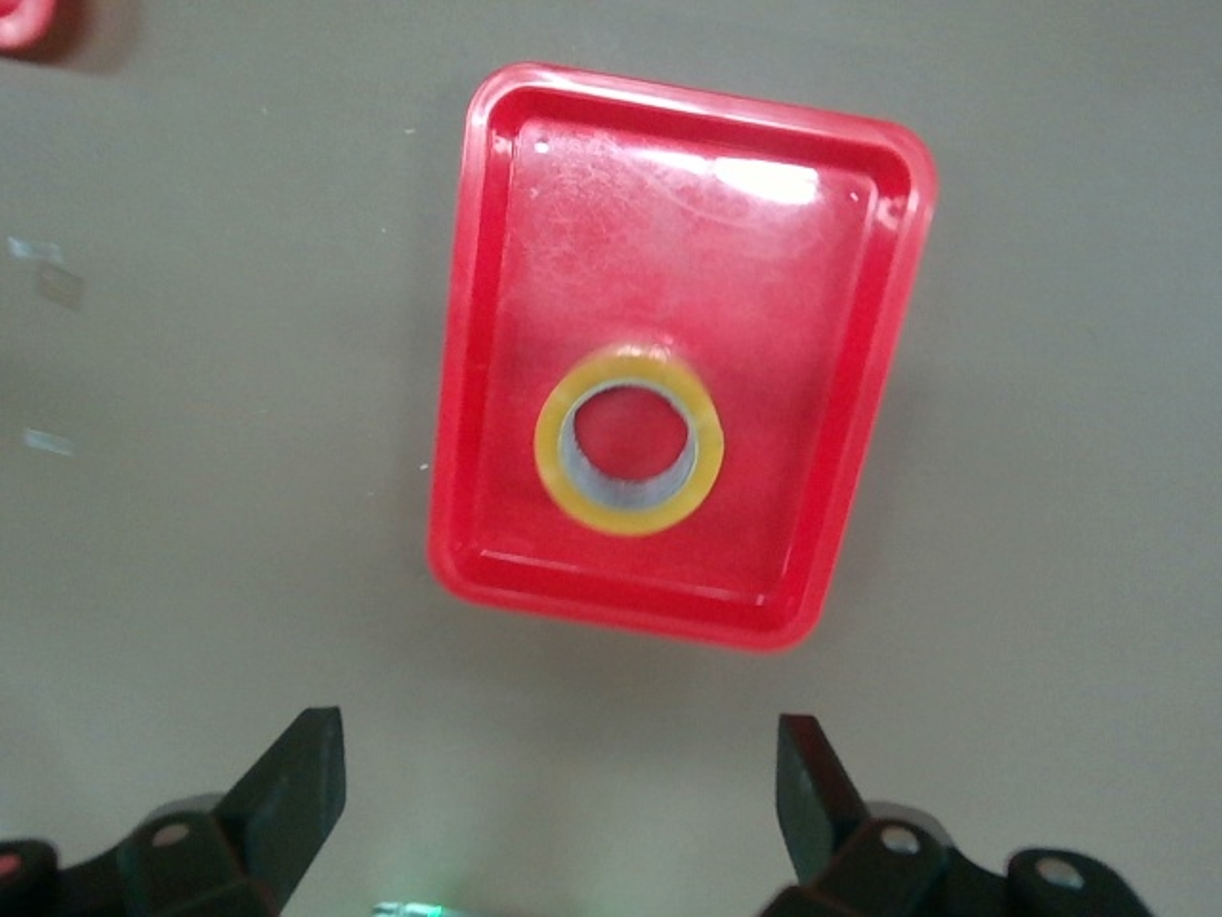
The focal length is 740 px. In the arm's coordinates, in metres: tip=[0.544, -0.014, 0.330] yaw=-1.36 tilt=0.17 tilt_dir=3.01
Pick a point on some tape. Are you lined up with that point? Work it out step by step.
Tape: at (608, 505)
Going straight down, the gripper lands at: (623, 412)
Offset right in the picture ≈ -0.009 m
Offset up in the picture ≈ -0.056 m
Picture right, in the arm's axes = (cos(yaw), sin(yaw)) = (cos(-1.36), sin(-1.36)) = (0.209, -0.978)
Picture up, in the arm's axes = (-sin(yaw), cos(yaw)) = (0.978, 0.209)
Move = offset right × picture right + offset up × picture up = -0.009 × (0.209, -0.978) + (-0.056) × (0.978, 0.209) = (-0.057, -0.003) m
Target = tip + move = (0.544, -0.014) + (-0.057, -0.003) = (0.487, -0.017) m
Distance to move = √((-0.057)² + (-0.003)²) = 0.057 m
Lined up (within 0.02 m)? 0.057 ≥ 0.02, so no
